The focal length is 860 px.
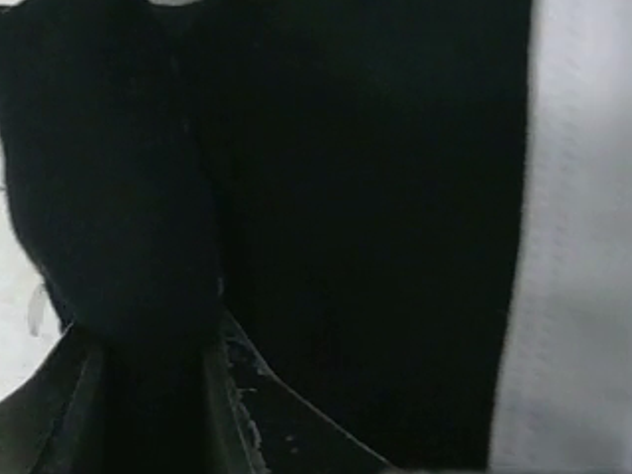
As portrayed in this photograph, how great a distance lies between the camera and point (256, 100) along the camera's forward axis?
5.77 inches

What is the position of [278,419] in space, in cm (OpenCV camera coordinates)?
(-0.4, 2.0, 9.5)

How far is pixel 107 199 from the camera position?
131 mm

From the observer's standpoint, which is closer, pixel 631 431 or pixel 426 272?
pixel 631 431

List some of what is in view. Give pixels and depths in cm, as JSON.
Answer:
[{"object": "white waistband", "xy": [601, 213], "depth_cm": 11.5}, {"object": "underwear", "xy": [363, 193], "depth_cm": 14.3}]

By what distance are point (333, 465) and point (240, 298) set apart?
0.227 ft

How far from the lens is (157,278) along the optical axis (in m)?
0.130

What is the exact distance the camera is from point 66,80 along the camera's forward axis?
134 millimetres

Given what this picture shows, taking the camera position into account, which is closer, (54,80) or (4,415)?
(4,415)

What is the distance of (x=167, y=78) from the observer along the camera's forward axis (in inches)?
5.49

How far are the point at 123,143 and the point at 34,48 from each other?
24 millimetres

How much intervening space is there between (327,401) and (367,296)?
2.0 cm

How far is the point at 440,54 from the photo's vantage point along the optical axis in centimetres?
14.0

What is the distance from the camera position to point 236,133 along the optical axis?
14.8cm

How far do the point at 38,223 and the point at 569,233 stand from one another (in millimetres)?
79

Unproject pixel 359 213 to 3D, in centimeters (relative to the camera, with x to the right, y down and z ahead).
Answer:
(0.7, -0.4, 14.4)

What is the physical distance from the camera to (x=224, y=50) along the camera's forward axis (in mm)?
149

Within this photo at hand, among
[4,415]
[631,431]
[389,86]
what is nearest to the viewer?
[4,415]
